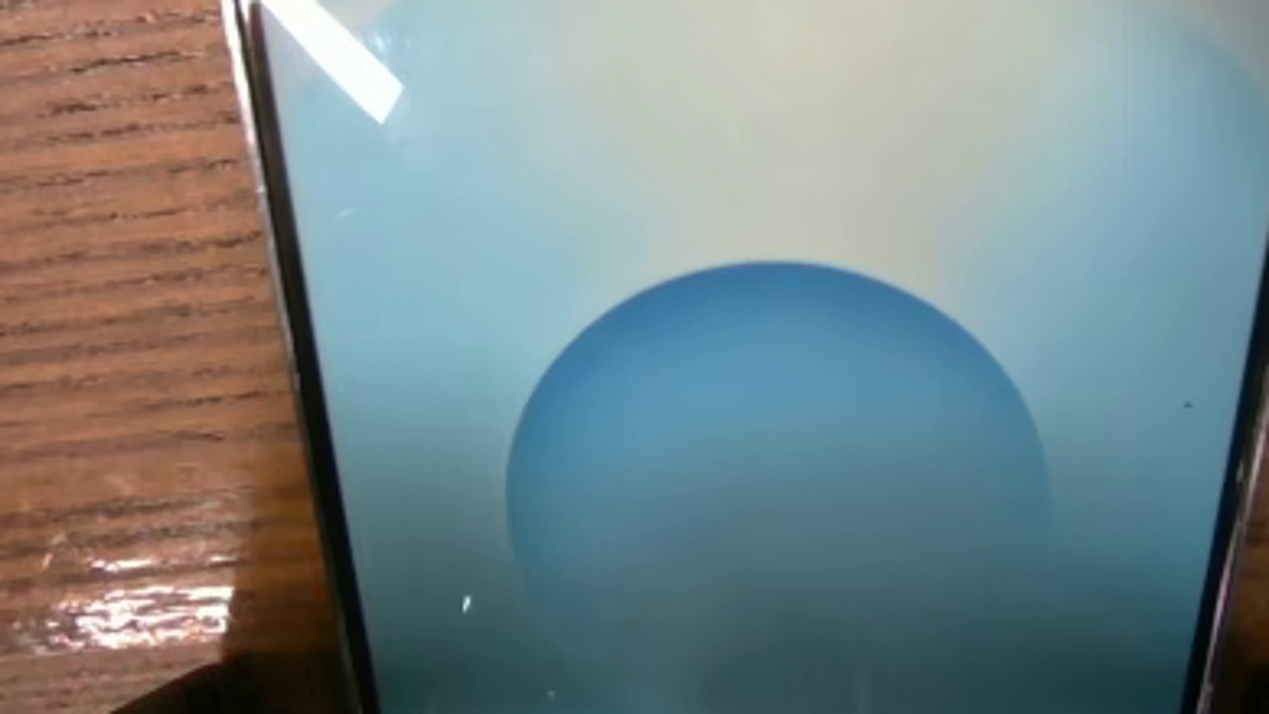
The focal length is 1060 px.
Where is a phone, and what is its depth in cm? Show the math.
Position in the image: (787, 141)
Edge pixels: (298, 389), (1267, 389)
Size in pixels = 1267 - 298 = 969 px
Real size ≈ 7.0 cm
Depth = focal length × real size / size in pixels = 1060 × 7.0 / 969 = 7.7 cm
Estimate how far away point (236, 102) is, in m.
0.077
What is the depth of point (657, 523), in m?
0.080
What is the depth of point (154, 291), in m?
0.082
